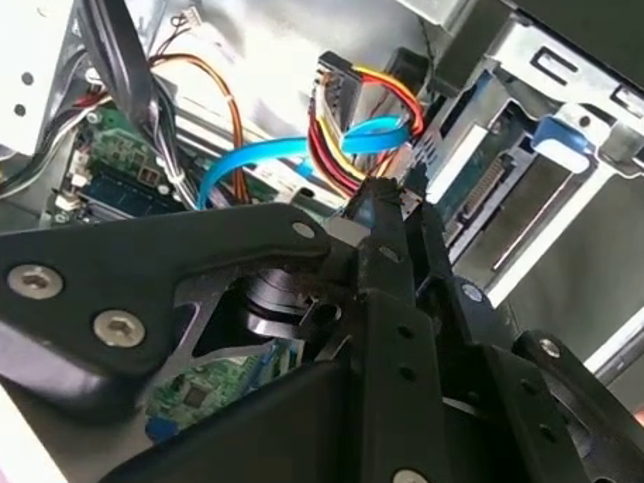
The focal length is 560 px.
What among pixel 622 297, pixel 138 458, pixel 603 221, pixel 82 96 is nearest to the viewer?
pixel 138 458

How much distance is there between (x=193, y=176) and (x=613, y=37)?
190mm

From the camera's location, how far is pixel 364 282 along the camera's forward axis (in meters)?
0.104

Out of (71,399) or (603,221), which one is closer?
(71,399)

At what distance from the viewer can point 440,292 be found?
0.127 meters

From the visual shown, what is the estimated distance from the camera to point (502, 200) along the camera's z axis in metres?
0.177

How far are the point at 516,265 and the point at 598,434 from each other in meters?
0.094

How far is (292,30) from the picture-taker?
11.91 inches

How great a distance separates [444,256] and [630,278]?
119mm

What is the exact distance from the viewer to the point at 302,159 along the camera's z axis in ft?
0.935

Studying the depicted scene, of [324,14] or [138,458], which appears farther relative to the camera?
[324,14]

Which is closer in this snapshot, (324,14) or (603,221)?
(603,221)

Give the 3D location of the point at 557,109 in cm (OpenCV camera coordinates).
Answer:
(6.7, -3.8, 15.6)

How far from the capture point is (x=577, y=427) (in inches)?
4.04

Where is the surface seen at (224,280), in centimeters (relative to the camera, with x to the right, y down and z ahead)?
(-1.6, 0.7, 9.6)

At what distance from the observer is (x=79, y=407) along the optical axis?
0.220 feet

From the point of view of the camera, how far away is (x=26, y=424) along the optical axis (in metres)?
0.064

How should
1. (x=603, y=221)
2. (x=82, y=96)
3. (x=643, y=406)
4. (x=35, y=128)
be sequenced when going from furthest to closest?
(x=82, y=96) → (x=603, y=221) → (x=643, y=406) → (x=35, y=128)

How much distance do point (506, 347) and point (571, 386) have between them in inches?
0.57

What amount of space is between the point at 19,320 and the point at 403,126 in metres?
0.186

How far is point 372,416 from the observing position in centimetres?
7.0

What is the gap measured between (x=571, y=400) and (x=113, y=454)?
8.3 cm

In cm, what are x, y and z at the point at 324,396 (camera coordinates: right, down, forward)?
(0.0, 2.2, 8.0)
